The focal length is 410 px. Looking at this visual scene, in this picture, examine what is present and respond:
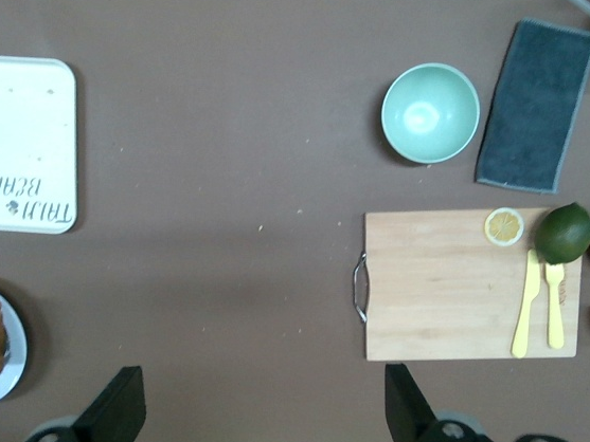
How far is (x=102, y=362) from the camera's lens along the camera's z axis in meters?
0.678

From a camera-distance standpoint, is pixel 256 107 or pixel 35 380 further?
pixel 35 380

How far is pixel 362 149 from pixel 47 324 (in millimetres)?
589

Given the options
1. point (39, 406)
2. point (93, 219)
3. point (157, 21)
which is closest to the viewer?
point (157, 21)

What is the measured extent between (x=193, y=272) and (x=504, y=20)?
1.975 feet

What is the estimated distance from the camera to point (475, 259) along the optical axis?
2.046 feet

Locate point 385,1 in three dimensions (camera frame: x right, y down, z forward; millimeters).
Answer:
(131, -320, 595)

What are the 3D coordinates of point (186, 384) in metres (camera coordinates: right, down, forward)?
(-0.180, 0.273, 0.678)

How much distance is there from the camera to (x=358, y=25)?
60.0 cm

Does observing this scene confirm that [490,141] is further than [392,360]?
No

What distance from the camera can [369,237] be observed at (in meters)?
0.624

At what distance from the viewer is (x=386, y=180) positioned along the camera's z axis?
62.7 cm

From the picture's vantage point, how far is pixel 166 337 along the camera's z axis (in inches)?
26.33

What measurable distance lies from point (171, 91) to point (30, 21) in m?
0.237

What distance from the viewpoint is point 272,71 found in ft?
2.007

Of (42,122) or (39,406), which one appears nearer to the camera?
(42,122)

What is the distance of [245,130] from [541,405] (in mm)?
649

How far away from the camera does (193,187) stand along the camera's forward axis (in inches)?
25.06

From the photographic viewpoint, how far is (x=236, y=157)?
0.629 m

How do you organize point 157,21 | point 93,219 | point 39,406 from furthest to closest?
point 39,406 → point 93,219 → point 157,21

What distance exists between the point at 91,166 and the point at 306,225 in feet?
1.146

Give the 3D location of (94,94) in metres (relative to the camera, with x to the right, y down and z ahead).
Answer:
(-0.307, -0.194, 0.623)

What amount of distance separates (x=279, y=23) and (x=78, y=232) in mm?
450
